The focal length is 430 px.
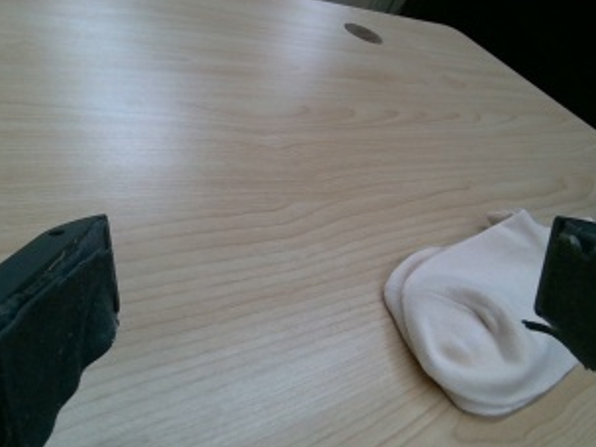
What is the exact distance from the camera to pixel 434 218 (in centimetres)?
27.0

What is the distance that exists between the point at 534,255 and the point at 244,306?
0.179 metres

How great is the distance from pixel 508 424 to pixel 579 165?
0.347m

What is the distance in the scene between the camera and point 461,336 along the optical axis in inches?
7.53

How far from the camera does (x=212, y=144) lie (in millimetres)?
244

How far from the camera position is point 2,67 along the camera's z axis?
225 millimetres

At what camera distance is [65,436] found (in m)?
0.120

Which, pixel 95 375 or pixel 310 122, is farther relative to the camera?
pixel 310 122

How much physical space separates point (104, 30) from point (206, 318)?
0.238 m

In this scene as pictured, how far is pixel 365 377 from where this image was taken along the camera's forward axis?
0.171 meters

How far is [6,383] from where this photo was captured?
5.5 cm

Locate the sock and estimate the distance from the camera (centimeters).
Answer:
(469,320), 19.8 centimeters

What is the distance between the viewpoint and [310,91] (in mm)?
338

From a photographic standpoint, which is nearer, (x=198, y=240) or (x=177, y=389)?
(x=177, y=389)

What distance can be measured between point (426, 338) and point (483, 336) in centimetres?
2.8

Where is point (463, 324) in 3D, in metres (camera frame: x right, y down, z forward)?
(0.075, 0.046, 0.196)

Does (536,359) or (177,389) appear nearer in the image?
(177,389)

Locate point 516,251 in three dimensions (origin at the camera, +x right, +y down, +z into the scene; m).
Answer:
(0.127, 0.017, 0.252)
